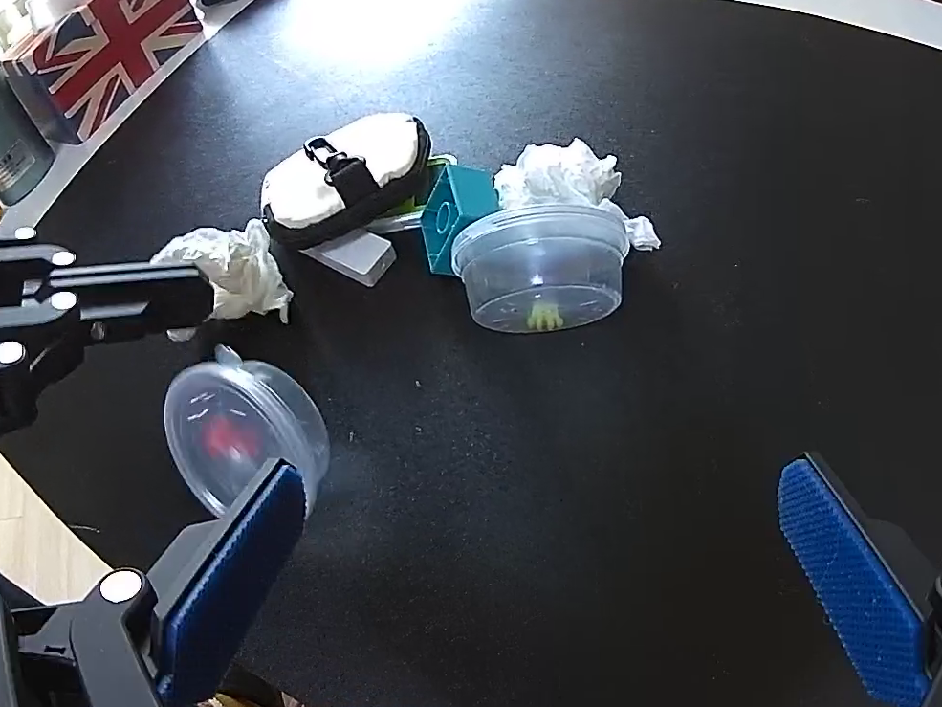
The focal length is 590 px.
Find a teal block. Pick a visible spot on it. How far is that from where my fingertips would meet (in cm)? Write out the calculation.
Where the fingertips would meet: pixel (541, 463), depth ≈ 12.9 cm
Teal block: pixel (461, 196), depth ≈ 21.4 cm
Forward = object depth − fingertip depth = 21.4 − 12.9 = 8.5 cm
Right of the fingertips ≈ -2.9 cm
Down from the fingertips ≈ -7.5 cm
Total distance = √(forward² + right² + down²) = √(8.5² + (-2.9)² + (-7.5)²) = 11.7 cm
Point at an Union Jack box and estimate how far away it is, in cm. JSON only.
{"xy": [78, 71], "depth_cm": 33.6}
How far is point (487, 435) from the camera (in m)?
0.197
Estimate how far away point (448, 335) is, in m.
0.222
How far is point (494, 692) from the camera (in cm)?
14.7
